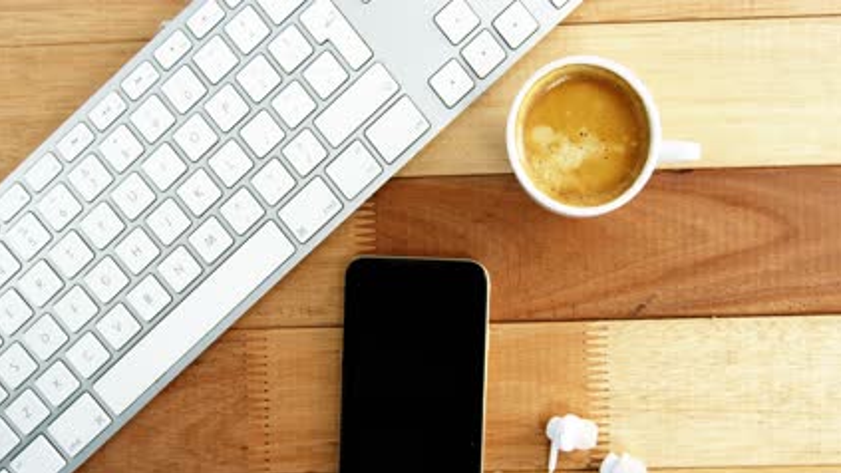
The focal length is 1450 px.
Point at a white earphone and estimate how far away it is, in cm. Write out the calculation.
Location: (569, 436)
Opposite edges: (551, 446), (595, 424)
Size in the image = √((595 − 551)² + (446 − 424)²) = 49 px
Real size ≈ 1.9 cm
Distance from the camera = focal length × real size / size in the image = 1450 × 1.9 / 49 = 56.2 cm
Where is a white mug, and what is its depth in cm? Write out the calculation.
Location: (649, 165)
Opposite edges: (507, 134), (700, 148)
Size in the image = √((700 − 507)² + (148 − 134)²) = 194 px
Real size ≈ 7.2 cm
Distance from the camera = focal length × real size / size in the image = 1450 × 7.2 / 194 = 53.8 cm
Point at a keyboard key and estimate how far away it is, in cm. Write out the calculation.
Location: (193, 318)
Opposite edges: (104, 402), (283, 235)
Size in the image = √((283 − 104)² + (402 − 235)²) = 245 px
Real size ≈ 9.5 cm
Distance from the camera = focal length × real size / size in the image = 1450 × 9.5 / 245 = 56.2 cm
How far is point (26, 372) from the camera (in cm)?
56.6
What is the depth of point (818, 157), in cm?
57.3
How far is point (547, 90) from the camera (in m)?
0.550
